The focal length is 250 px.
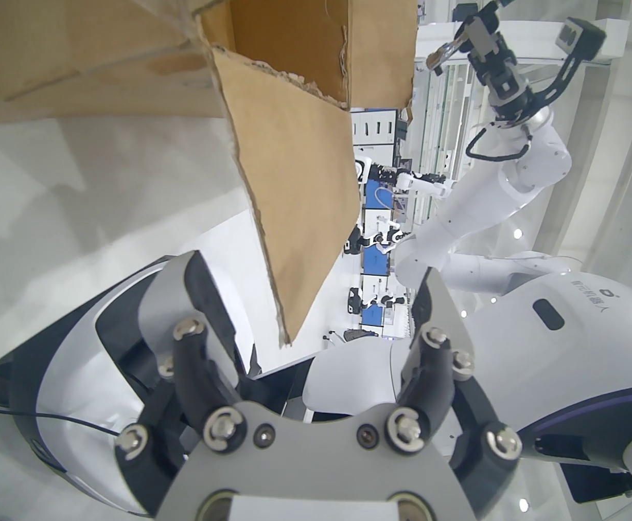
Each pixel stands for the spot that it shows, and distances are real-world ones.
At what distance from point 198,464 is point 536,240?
22.301ft

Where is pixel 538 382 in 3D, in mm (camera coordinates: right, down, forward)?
(301, 167, 309)

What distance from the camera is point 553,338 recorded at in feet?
1.057

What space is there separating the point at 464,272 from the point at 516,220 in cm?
613.8

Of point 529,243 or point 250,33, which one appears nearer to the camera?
point 250,33

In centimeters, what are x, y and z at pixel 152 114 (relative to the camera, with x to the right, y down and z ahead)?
(-14.9, -13.3, 21.7)

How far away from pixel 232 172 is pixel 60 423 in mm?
512

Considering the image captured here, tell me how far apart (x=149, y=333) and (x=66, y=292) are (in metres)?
0.146

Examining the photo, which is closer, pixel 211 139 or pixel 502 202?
pixel 211 139

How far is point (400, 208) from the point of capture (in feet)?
20.136

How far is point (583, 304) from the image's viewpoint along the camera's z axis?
0.314m

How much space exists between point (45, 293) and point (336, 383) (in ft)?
1.505

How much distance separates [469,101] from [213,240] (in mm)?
6654

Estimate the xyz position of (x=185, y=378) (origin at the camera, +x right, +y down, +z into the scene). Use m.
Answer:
(-0.039, 0.035, 0.071)

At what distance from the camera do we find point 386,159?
9.805ft

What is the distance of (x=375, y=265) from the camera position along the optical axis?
248.54 inches

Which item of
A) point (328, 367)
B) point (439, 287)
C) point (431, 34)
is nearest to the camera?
point (439, 287)

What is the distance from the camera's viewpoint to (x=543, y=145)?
0.354 m

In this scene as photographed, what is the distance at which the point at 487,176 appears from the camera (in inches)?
17.25

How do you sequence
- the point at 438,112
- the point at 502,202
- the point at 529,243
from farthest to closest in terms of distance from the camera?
the point at 438,112 > the point at 529,243 > the point at 502,202

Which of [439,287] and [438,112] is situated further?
[438,112]

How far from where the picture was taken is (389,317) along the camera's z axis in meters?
6.627

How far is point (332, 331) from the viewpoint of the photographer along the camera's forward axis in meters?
4.371
